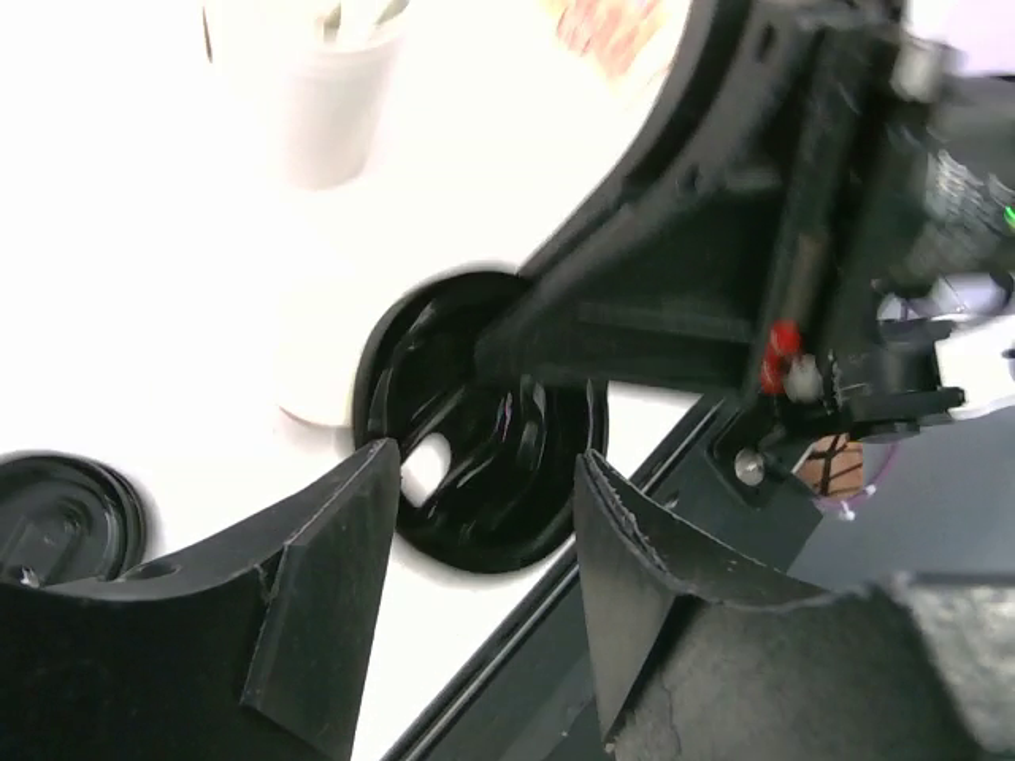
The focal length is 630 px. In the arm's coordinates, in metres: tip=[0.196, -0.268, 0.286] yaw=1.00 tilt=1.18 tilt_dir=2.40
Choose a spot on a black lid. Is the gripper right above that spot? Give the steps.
Black lid: at (72, 514)
Spot straight below the gripper: (451, 471)
Error right in the image ≈ -0.133 m
Error up in the image ≈ -0.007 m
Image right, in the arm's axes = (cos(yaw), sin(yaw)) = (cos(1.00), sin(1.00)) = (0.540, 0.841)
Image up, in the arm's axes = (-sin(yaw), cos(yaw)) = (-0.841, 0.540)
Move = error right × image right + error up × image up = -0.133 × (0.540, 0.841) + (-0.007) × (-0.841, 0.540) = (-0.066, -0.116) m
Goal = tip + move = (0.196, -0.268) + (-0.066, -0.116) = (0.130, -0.384) m
Length of the move = √((-0.066)² + (-0.116)²) = 0.133 m
Lined up (within 0.02 m)? 0.133 ≥ 0.02, so no
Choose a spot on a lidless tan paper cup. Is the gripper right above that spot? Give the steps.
Lidless tan paper cup: at (311, 94)
Spot straight below the gripper: (451, 471)
Error right in the image ≈ -0.045 m
Error up in the image ≈ 0.214 m
Image right, in the arm's axes = (cos(yaw), sin(yaw)) = (cos(1.00), sin(1.00)) = (0.540, 0.841)
Image up, in the arm's axes = (-sin(yaw), cos(yaw)) = (-0.841, 0.540)
Move = error right × image right + error up × image up = -0.045 × (0.540, 0.841) + 0.214 × (-0.841, 0.540) = (-0.204, 0.078) m
Goal = tip + move = (0.196, -0.268) + (-0.204, 0.078) = (-0.008, -0.190) m
Length of the move = √((-0.204)² + 0.078²) = 0.218 m
Lined up (within 0.02 m)? 0.218 ≥ 0.02, so no
